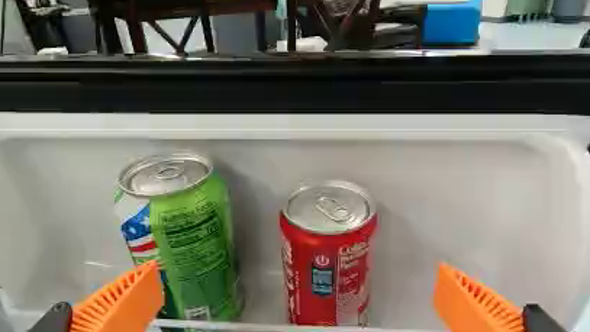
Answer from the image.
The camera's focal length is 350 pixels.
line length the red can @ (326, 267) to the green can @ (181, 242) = 81 millimeters.
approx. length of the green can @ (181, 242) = 103 millimeters.
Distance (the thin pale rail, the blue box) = 3889 millimeters.
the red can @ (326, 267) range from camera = 189 millimeters.
